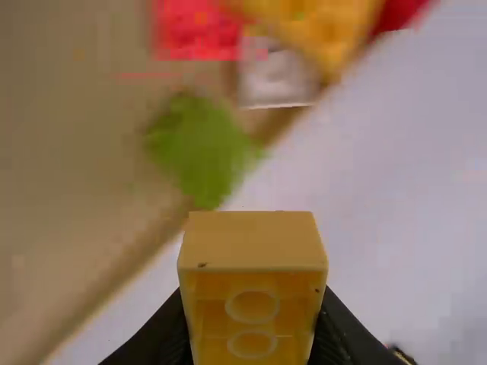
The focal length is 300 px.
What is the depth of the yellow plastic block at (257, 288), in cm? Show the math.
Actual size ≈ 3.4 cm
Opposite edges: (180, 288), (324, 288)
Size in pixels = 324 - 180 = 144 px
Distance = focal length * actual size / size in pixels = 300 * 3.4 / 144 = 7.1 cm
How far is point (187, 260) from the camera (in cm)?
6.8
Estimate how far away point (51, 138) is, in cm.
11.3
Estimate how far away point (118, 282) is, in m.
0.146
